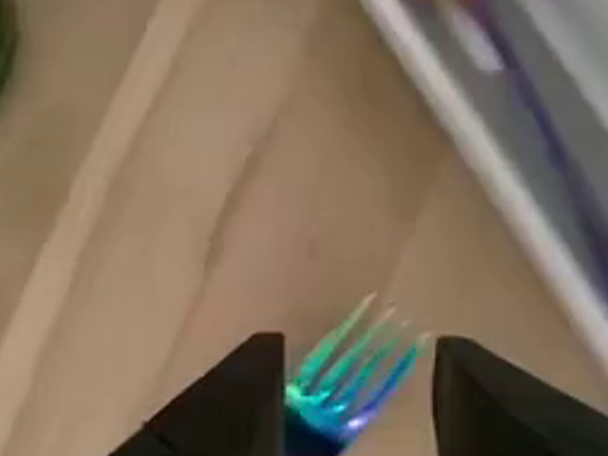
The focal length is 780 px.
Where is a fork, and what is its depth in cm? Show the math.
Location: (354, 366)
Endpoints: (300, 362), (372, 419)
Span in the image = √((372 − 300)² + (419 − 362)²) = 92 px
True span ≈ 2.4 cm
Depth = focal length × true span ÷ span in the image = 780 × 2.4 ÷ 92 = 20.3 cm
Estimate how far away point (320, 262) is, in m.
0.213
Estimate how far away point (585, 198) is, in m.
0.203
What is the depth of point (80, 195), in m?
0.218
